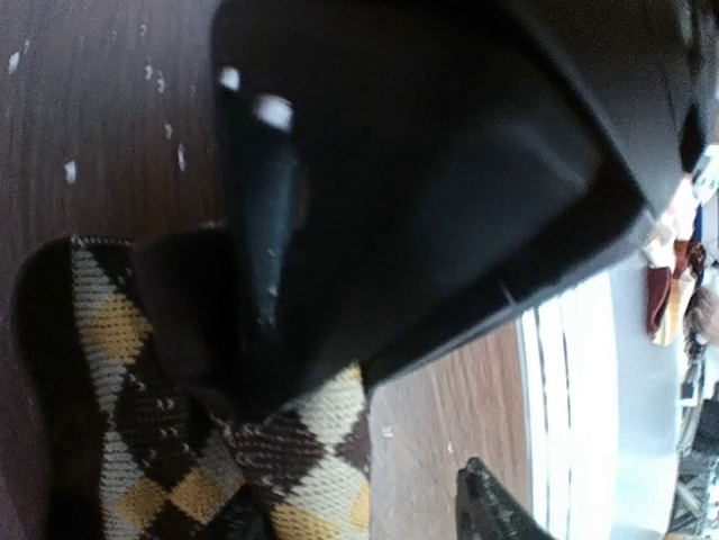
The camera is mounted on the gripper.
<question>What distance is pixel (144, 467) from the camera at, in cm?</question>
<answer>7.0</answer>
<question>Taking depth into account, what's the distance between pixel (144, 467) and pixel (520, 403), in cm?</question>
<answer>16.0</answer>
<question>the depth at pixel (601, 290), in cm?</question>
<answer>23.3</answer>
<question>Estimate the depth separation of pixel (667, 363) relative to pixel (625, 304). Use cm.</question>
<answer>12.3</answer>
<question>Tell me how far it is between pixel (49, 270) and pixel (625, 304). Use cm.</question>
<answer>35.2</answer>
